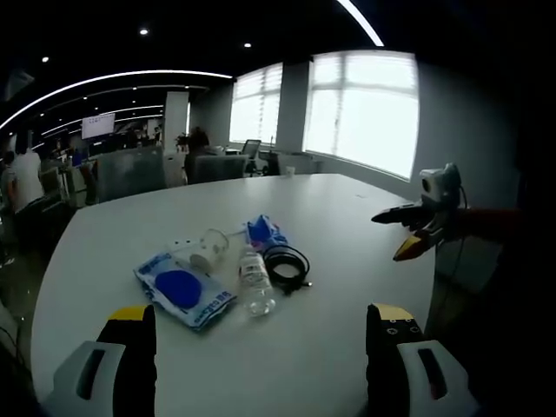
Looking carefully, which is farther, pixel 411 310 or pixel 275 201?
pixel 275 201

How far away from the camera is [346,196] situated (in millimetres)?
1058

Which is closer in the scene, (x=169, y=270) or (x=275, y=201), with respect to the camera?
(x=169, y=270)

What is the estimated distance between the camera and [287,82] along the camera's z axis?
2.931 metres

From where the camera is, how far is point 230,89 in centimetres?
439.0

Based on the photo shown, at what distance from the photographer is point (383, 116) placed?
1.836 metres

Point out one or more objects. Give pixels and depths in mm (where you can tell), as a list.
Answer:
- blue-and-white packet (184, 291): 307 mm
- small white pack (181, 247): 463 mm
- crumpled blue wrapper (263, 230): 516 mm
- white table (347, 204): 928 mm
- clear plastic bottle (255, 280)
- coiled black cable (286, 264)

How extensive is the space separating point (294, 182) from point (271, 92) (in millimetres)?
3409

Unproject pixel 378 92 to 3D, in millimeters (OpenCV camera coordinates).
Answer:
(1537, -1809, 1760)

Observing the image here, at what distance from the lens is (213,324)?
10.71 inches

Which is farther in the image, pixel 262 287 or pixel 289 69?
pixel 289 69

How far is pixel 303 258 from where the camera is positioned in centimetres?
46.9

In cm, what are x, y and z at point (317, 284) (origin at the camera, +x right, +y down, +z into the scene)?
(10.8, 14.0, 38.4)

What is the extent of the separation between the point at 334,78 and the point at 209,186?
2857mm

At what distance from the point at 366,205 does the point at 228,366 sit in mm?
1014

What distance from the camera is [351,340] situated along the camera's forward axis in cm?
25.1

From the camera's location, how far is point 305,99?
9.053ft

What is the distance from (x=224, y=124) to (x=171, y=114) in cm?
200.1
